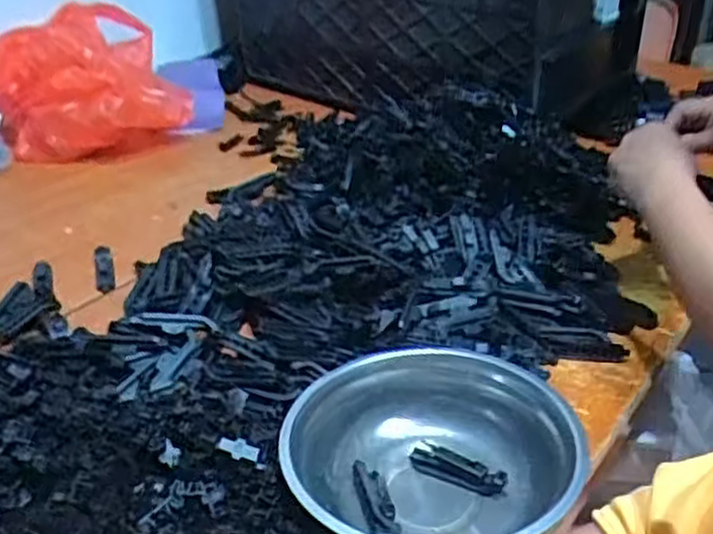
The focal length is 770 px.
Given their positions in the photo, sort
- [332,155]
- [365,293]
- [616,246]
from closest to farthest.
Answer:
[365,293] → [616,246] → [332,155]

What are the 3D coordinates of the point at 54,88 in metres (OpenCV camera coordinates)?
(-0.414, -0.245, 1.096)

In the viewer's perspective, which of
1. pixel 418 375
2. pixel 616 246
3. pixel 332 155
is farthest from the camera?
pixel 332 155

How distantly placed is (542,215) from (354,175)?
23.7 cm

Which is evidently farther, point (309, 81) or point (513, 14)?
point (309, 81)

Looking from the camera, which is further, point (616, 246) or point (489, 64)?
point (489, 64)

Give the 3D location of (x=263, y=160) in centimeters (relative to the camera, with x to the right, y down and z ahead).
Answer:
(-13.4, -15.4, 113.1)

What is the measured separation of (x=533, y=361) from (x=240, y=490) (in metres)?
0.299

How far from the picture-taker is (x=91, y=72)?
1.109 meters

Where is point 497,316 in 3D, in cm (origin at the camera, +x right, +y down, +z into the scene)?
(13.2, 4.6, 70.7)

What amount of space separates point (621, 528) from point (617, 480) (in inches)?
16.14

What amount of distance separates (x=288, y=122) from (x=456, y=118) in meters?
0.360

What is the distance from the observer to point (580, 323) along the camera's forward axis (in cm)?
71.9

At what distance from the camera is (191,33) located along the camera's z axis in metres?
1.575

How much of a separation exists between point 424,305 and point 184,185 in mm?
473

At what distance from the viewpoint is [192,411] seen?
565mm

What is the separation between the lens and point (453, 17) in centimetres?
119.8

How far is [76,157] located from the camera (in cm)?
113.1

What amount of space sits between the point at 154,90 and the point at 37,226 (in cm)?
35.8

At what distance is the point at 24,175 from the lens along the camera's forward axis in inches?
43.33

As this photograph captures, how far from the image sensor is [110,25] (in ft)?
4.229

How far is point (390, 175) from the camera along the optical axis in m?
0.946

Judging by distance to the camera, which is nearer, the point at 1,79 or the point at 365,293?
the point at 365,293
